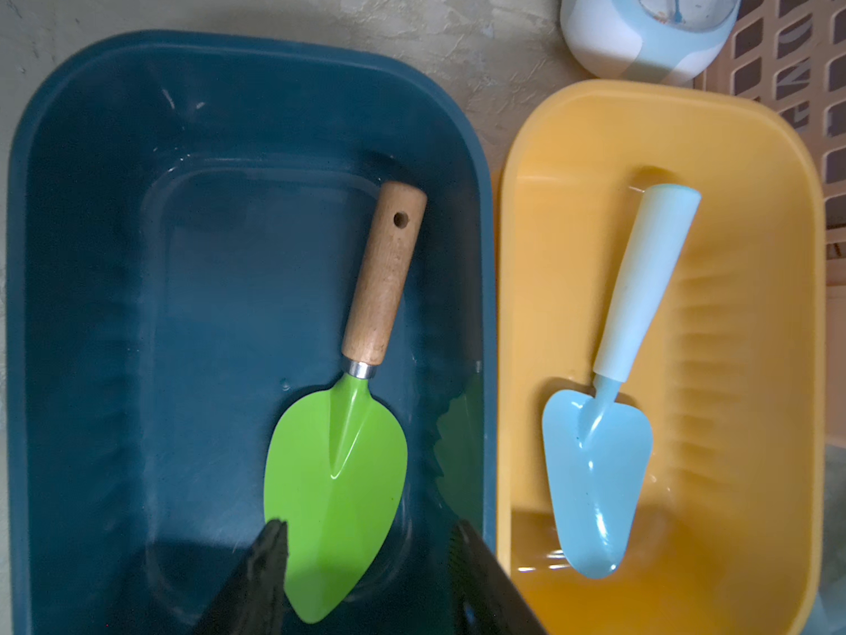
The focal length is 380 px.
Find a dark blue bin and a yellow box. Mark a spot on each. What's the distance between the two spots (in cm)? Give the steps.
Dark blue bin: pixel (206, 155), depth ≈ 17.8 cm
Yellow box: pixel (705, 600), depth ≈ 19.4 cm
Difference across the image ≈ 32.6 cm
Depth difference = 19.4 − 17.8 = 1.6 cm
Total distance = √(difference across the image² + depth difference²) = √(32.6² + 1.6²) = 32.6 cm
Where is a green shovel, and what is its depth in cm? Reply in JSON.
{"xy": [336, 455], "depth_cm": 19.0}
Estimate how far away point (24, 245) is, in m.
0.116
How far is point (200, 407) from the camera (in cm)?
18.3
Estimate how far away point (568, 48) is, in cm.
21.5
